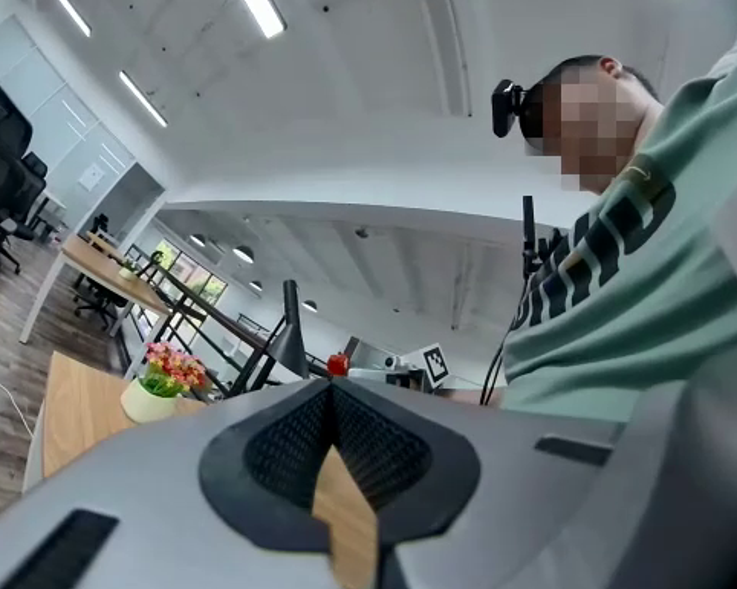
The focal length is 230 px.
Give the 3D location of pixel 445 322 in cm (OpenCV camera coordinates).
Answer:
(200.5, 73.4, 602.9)

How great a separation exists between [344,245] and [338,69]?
343.8 centimetres

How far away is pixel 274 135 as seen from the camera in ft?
9.280

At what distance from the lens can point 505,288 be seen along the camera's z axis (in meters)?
3.874

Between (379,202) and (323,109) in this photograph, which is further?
(323,109)

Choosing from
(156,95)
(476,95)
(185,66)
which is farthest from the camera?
(156,95)

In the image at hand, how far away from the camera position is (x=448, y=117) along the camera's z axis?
179.5cm

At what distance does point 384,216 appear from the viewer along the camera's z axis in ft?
5.270

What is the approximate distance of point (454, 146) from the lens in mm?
1605

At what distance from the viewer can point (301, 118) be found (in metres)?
2.483

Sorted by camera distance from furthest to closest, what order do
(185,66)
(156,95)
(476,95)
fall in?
(156,95), (185,66), (476,95)

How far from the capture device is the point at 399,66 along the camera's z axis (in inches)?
62.34

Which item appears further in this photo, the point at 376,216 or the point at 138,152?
the point at 138,152

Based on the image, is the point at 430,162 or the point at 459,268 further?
the point at 459,268

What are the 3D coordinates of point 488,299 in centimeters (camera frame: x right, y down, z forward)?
(232.1, 13.1, 435.3)

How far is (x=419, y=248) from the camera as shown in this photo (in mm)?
3945

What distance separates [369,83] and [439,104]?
0.780m

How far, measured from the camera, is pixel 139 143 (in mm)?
2481

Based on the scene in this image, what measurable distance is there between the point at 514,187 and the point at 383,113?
177.0cm

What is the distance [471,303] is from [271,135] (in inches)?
192.59

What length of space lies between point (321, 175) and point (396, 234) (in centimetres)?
215.3

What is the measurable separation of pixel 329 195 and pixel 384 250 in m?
2.761

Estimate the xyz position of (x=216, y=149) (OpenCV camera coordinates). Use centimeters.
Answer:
(-305.4, -294.2, 343.9)
